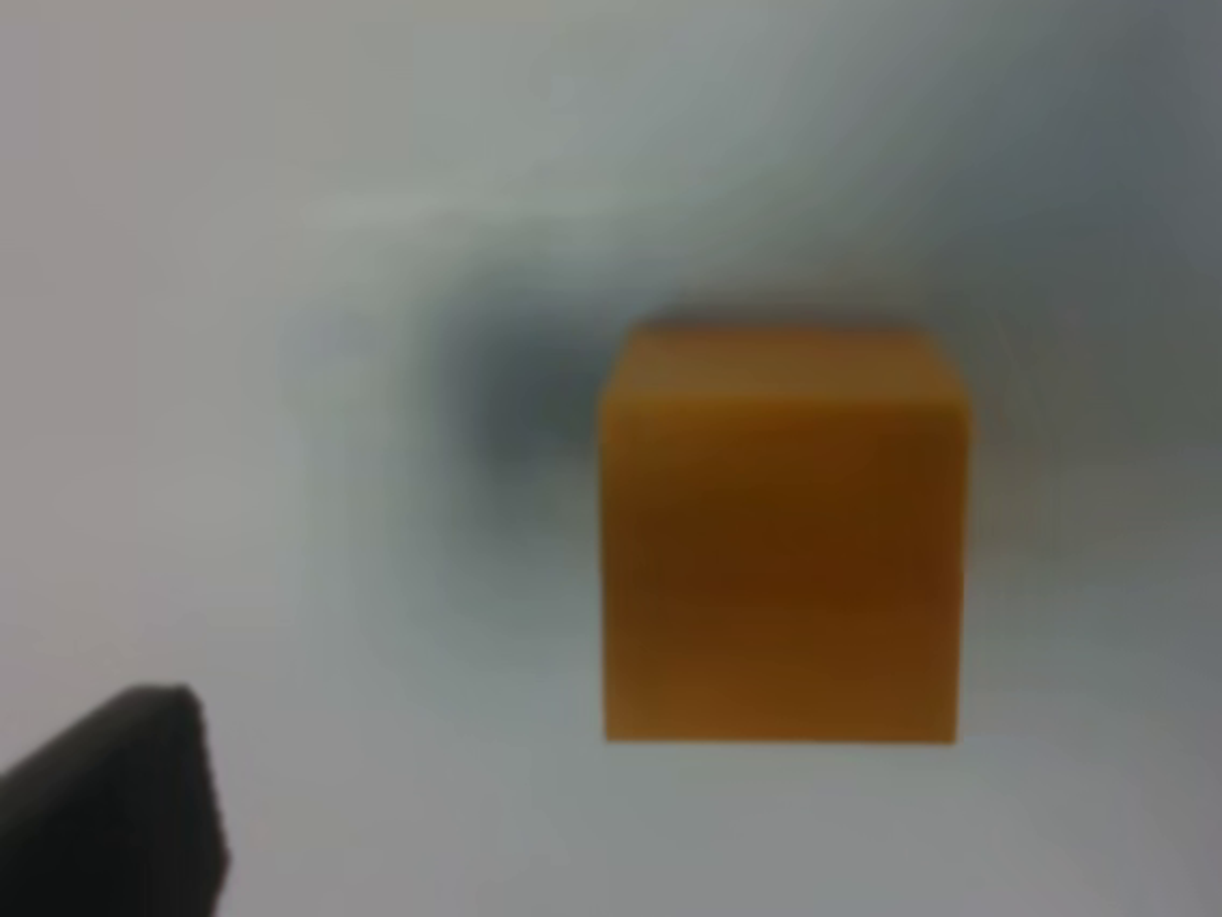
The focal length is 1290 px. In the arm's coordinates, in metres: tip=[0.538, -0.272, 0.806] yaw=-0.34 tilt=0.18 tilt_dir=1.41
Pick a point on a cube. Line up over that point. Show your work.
Cube: at (782, 528)
Spot straight below the gripper: (733, 655)
Gap right in the picture ≈ 0.004 m
Gap up in the picture ≈ 0.014 m
Picture right, in the arm's axes = (cos(yaw), sin(yaw)) = (cos(-0.34), sin(-0.34)) = (0.943, -0.333)
Picture up, in the arm's axes = (-sin(yaw), cos(yaw)) = (0.333, 0.943)
Move = gap right * picture right + gap up * picture up = 0.004 * (0.943, -0.333) + 0.014 * (0.333, 0.943) = (0.008, 0.012) m
Goal = tip + move = (0.538, -0.272) + (0.008, 0.012) = (0.546, -0.260) m
Distance to move = sqrt(0.008^2 + 0.012^2) = 0.014 m
Lined up before the move (within 0.02 m)? 0.014 < 0.02, so yes
